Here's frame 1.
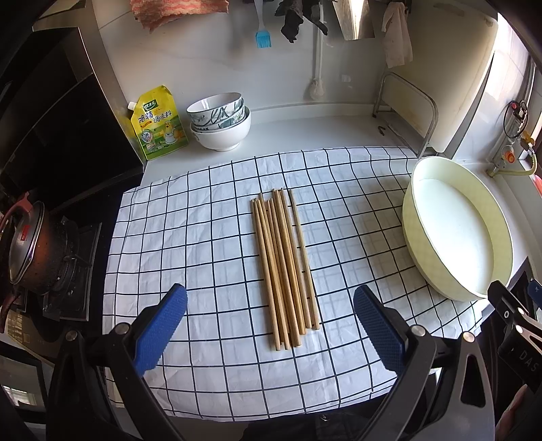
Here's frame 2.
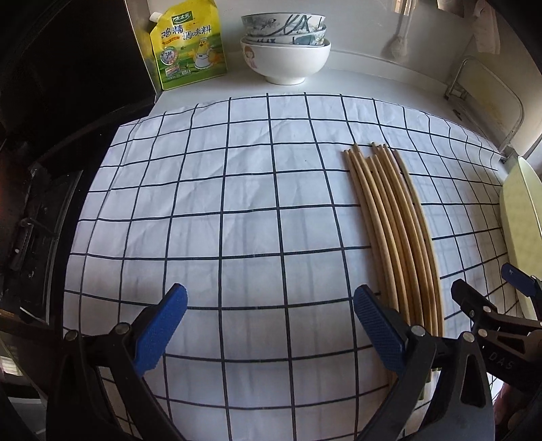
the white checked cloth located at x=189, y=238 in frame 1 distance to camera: 13.2 inches
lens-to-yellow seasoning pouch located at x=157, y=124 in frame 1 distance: 16.4 inches
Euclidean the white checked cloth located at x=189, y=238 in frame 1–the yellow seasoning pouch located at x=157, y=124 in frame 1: 12.6 inches
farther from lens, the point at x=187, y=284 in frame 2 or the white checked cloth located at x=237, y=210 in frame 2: the white checked cloth located at x=237, y=210 in frame 2
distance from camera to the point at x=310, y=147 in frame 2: 7.9 inches
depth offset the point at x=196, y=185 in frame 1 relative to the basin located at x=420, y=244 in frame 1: 5.8 inches
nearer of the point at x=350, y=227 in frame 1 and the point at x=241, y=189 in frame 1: the point at x=350, y=227 in frame 1
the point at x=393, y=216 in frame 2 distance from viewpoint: 6.5 inches
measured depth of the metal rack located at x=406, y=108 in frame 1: 14.5 inches
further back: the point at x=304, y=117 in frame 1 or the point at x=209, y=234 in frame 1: the point at x=304, y=117 in frame 1
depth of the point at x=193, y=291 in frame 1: 11.3 inches
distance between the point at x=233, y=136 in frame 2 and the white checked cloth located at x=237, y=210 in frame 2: 3.8 inches
